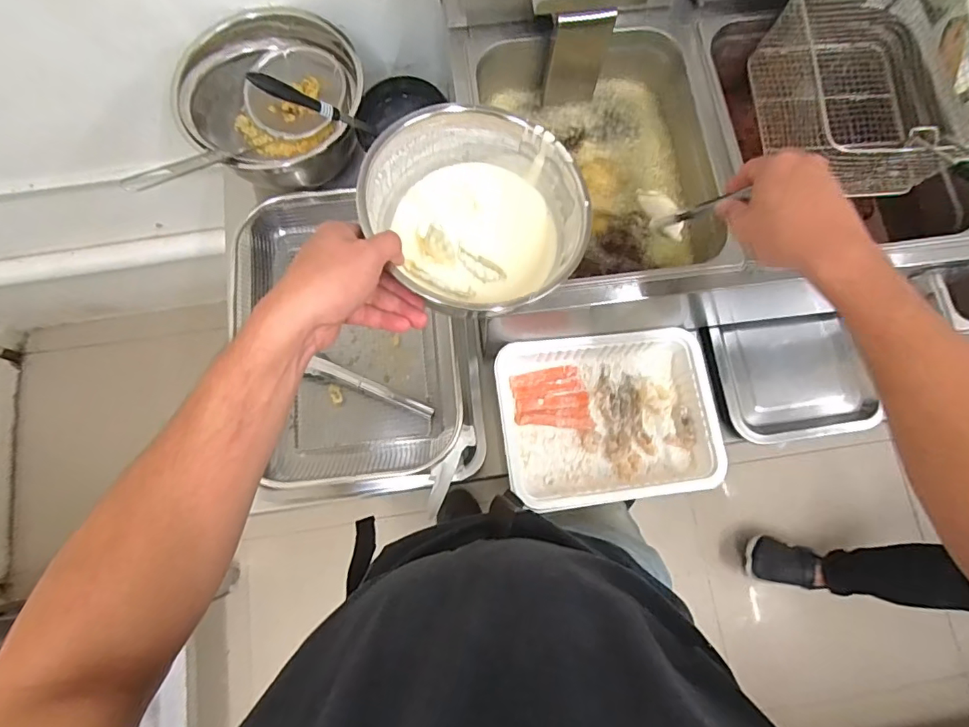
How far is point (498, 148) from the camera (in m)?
0.416
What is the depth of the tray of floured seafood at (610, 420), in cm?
64.6
